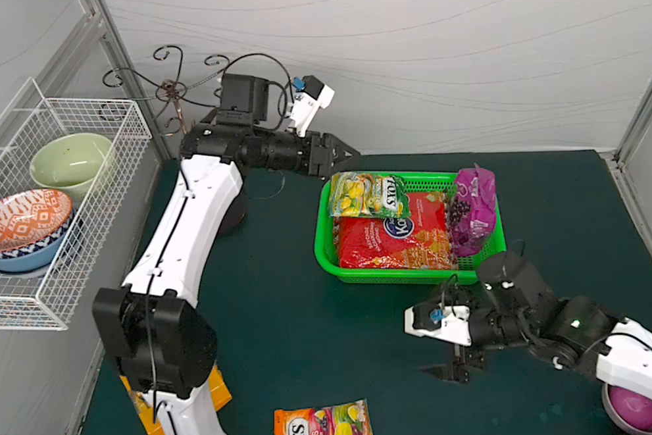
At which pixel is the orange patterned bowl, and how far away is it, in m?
(10, 220), 0.642 m
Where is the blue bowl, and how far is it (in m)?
(35, 254), 0.582 m
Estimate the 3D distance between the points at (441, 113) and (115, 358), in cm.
90.9
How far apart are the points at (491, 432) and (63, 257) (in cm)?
70.8
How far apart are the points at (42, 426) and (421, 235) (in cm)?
73.3
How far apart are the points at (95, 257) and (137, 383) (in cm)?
22.9
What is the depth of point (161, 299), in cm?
47.3
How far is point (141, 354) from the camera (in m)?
0.50
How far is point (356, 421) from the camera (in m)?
0.80
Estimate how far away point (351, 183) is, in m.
1.03
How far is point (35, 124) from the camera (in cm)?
74.9
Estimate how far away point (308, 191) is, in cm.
104.1
